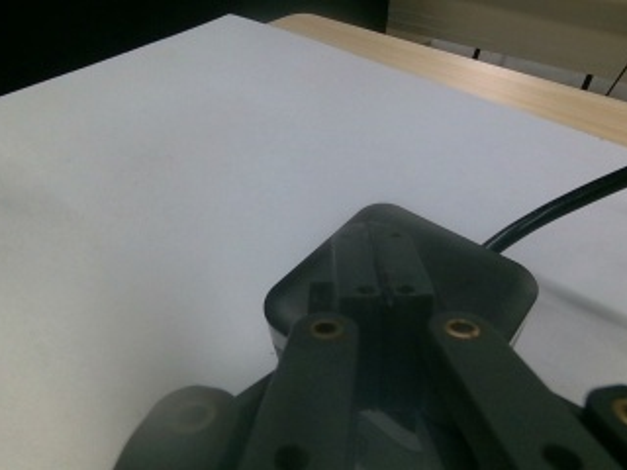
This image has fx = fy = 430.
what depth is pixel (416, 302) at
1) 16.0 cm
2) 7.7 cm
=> 2)
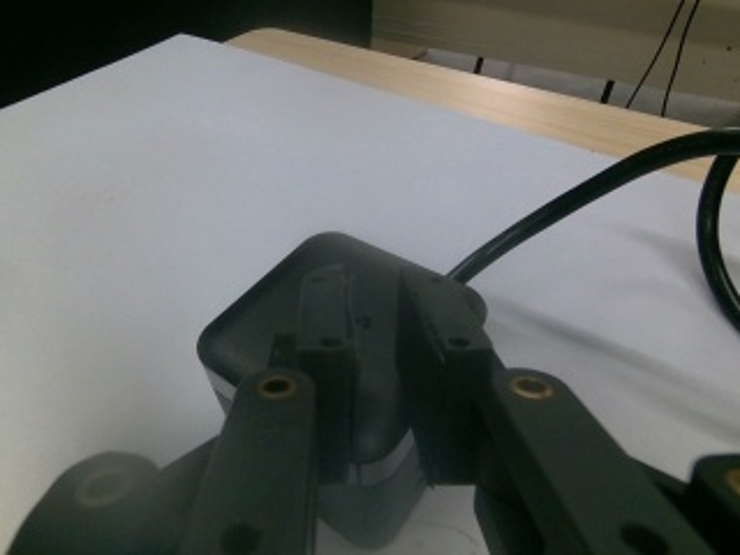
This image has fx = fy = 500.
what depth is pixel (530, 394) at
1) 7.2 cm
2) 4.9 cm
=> 1)
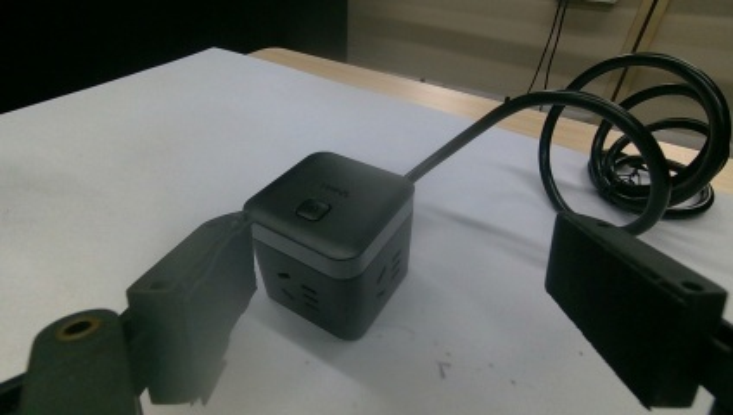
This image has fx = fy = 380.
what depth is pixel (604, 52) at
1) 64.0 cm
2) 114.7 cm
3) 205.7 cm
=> 2)
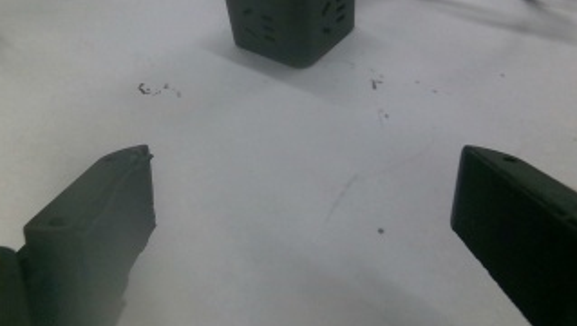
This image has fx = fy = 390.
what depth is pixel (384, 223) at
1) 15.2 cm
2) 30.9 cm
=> 1)
